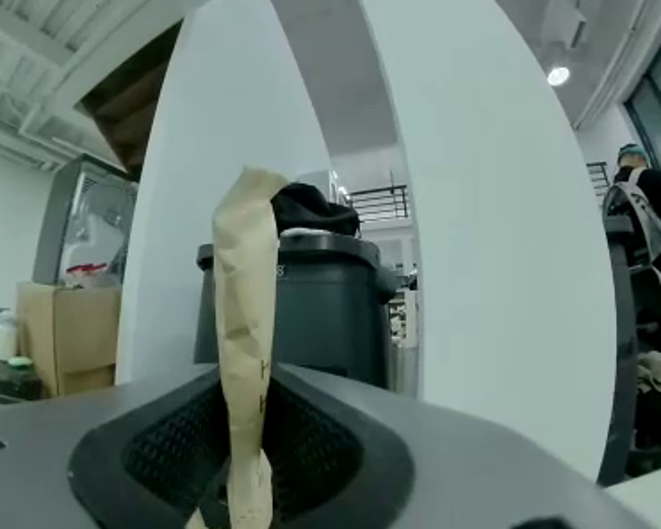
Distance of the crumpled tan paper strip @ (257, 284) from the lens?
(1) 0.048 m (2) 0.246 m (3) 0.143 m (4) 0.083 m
(4) 0.083 m
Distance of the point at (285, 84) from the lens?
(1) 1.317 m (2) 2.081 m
(2) 2.081 m
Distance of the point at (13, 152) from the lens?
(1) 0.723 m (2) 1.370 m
(2) 1.370 m
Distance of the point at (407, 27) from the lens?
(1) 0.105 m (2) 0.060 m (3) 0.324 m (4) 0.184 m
(3) 0.324 m
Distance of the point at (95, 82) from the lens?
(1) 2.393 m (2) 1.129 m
(2) 1.129 m
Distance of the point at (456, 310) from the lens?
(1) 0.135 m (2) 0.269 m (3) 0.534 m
(2) 0.269 m
